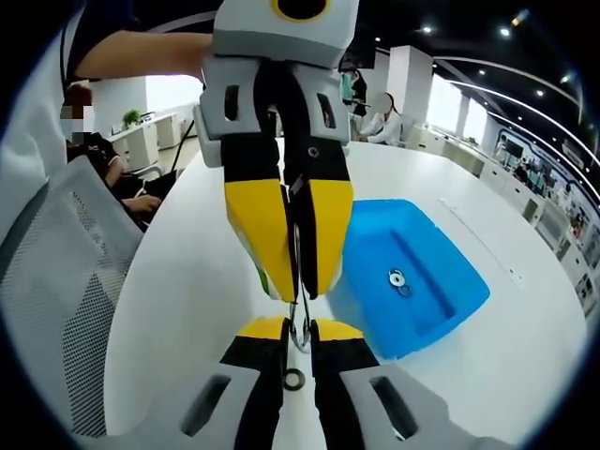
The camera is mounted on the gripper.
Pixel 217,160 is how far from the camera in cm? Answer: About 7.2 cm from the camera.
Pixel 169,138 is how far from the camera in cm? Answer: About 298.4 cm from the camera.
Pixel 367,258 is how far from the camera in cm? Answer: About 22.4 cm from the camera.
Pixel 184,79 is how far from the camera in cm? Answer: About 272.7 cm from the camera.
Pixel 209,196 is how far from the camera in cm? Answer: About 31.3 cm from the camera.
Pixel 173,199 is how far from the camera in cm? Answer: About 30.0 cm from the camera.
